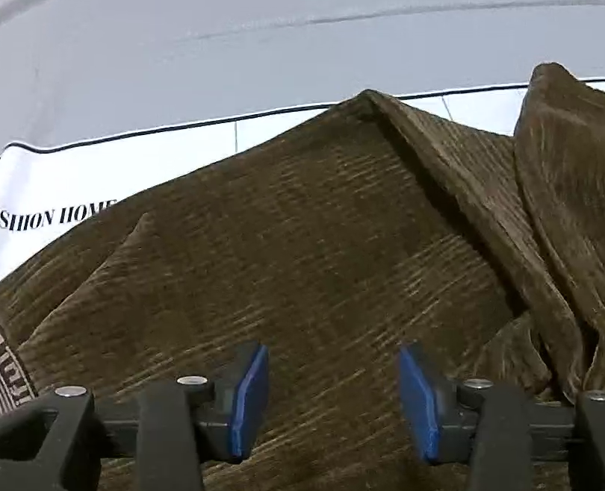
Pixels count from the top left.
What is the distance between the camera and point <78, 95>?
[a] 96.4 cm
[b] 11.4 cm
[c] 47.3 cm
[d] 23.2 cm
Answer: c
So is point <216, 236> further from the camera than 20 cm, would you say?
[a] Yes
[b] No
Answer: a
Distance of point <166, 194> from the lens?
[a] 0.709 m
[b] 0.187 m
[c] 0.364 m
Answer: c
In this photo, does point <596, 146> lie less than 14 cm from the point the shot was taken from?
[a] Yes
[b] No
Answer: b
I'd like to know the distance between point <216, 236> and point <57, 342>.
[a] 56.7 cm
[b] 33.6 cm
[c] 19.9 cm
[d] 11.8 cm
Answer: d
